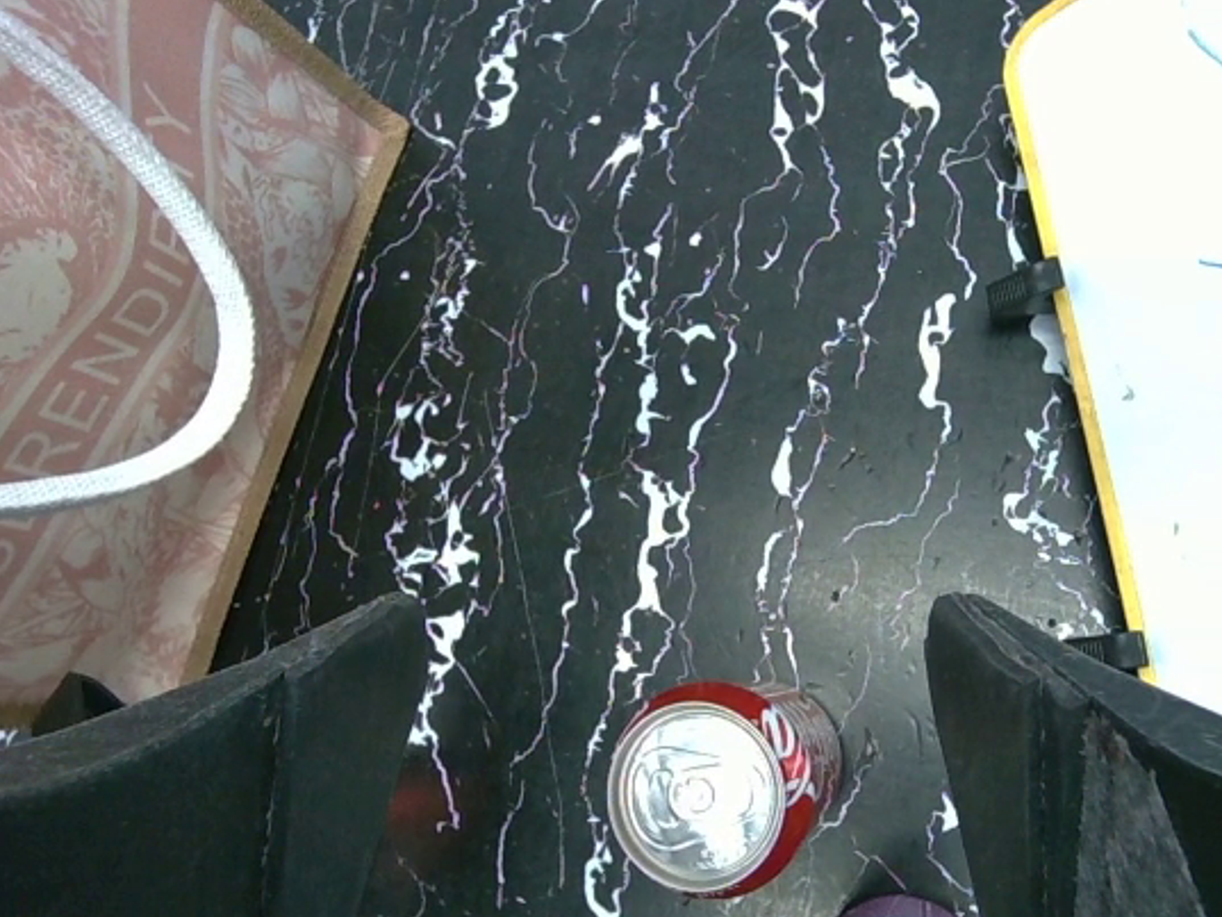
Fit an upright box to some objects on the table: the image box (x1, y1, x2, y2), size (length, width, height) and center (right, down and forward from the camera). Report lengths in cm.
red soda can: [608, 680, 842, 899], [6.1, 6.0, 11.6], [4.9, 11.0, 30.6] cm

